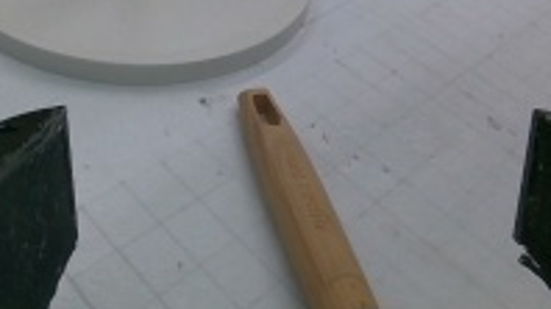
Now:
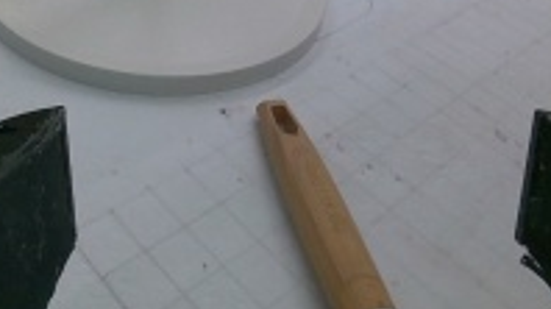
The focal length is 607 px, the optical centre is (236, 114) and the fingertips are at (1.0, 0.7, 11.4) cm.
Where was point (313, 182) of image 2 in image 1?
[294, 175]
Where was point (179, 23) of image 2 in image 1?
[158, 9]
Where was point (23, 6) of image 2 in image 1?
out of view
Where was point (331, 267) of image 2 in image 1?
[312, 266]
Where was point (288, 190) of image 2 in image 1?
[268, 184]
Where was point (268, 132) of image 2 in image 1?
[249, 123]
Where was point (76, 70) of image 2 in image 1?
[49, 60]
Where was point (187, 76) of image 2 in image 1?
[166, 65]
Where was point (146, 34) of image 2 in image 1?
[123, 21]
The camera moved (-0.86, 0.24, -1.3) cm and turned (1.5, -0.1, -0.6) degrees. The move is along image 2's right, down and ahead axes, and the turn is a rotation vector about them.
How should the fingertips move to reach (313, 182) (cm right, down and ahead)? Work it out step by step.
In image 1: (294, 175)
Lens distortion: small
With the camera's turn undone = (294, 175) rotated by (-1.5, 0.1, 0.6) degrees = (295, 192)
Disparity in x = 295 - 313 = -18 px
Pixels from centre = 295 - 236 = 59 px
Depth = (focal length * move right - pixels from centre * move ahead) / disparity = (607 * (-0.86) - 59 * (-1.3)) / (-18) = (-522.02 - (-76.7)) / (-18) = -445.32 / (-18) = 24.7 cm
Right of the camera = (x - centre x) * depth / focal length = (313 - 236) * 24.7 / 607 = 3.1 cm
Down from the camera = (y - centre y) * depth / focal length = (182 - 114) * 24.7 / 607 = 2.8 cm
From the fingertips = (right, down, depth) - fingertips = (3.1, 2.8, 24.7) - (1.0, 0.7, 11.4) = (2.1, 2.1, 13.3) cm
If I closed now, would that point be between the fingertips? no
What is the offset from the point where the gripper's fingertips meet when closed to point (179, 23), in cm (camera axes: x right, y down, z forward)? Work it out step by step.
In image 1: (158, 9)
Lens distortion: small
With the camera's turn undone = (158, 9) rotated by (-1.5, 0.1, 0.6) degrees = (160, 25)
Disparity in x = 160 - 179 = -19 px
Pixels from centre = 160 - 236 = -76 px
Depth = (focal length * move right - pixels from centre * move ahead) / disparity = (607 * (-0.86) - (-76) * (-1.3)) / (-19) = (-522.02 - 98.8) / (-19) = -620.82 / (-19) = 32.7 cm
Right of the camera = (x - centre x) * depth / focal length = (179 - 236) * 32.7 / 607 = -3.1 cm
Down from the camera = (y - centre y) * depth / focal length = (23 - 114) * 32.7 / 607 = -4.9 cm
From the fingertips = (right, down, depth) - fingertips = (-3.1, -4.9, 32.7) - (1.0, 0.7, 11.4) = (-4.1, -5.6, 21.3) cm
If I closed now, would that point be between the fingertips? no
